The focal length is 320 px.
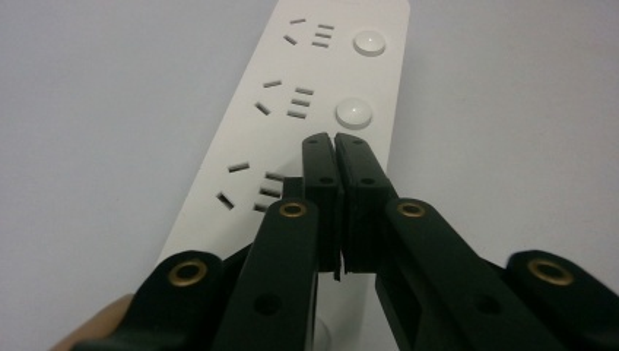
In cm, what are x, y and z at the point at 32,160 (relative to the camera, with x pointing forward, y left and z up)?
(15.4, 13.6, 0.8)

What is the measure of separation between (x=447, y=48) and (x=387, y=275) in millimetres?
168

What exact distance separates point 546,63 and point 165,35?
0.767 ft

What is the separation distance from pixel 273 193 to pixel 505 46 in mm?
180

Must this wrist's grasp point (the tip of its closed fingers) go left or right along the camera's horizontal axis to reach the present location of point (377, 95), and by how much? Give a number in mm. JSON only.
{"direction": "right", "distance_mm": 19}

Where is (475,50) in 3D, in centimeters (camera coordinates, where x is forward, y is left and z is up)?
(19.3, -10.2, 7.7)

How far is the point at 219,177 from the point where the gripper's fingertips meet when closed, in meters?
0.04

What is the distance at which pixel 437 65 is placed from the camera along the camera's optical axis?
18.7cm

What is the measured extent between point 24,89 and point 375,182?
20.6cm

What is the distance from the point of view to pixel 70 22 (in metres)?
0.20

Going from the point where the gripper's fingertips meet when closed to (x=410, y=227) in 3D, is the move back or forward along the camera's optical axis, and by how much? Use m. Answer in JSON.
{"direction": "back", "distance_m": 0.042}

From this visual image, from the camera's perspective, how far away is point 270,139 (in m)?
0.12

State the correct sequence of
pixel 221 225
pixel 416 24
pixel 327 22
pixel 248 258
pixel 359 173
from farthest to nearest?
1. pixel 416 24
2. pixel 327 22
3. pixel 221 225
4. pixel 359 173
5. pixel 248 258

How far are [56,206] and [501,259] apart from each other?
0.650 feet

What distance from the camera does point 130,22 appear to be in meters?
0.20

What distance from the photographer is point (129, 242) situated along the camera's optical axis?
13.5cm

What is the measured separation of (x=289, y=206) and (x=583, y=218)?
146 millimetres

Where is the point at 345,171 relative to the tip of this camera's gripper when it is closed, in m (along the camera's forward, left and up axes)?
(-0.024, 0.000, 0.003)

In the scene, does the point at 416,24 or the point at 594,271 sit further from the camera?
the point at 416,24

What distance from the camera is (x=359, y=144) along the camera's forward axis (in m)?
0.10

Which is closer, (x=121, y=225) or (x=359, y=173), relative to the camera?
(x=359, y=173)

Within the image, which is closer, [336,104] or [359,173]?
[359,173]

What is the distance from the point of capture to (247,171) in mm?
117

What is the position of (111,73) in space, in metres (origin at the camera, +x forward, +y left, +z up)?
(0.182, 0.114, 0.059)

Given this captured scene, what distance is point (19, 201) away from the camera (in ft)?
0.47

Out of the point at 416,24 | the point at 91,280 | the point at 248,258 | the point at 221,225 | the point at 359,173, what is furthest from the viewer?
the point at 416,24

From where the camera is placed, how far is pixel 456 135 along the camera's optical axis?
0.536 ft
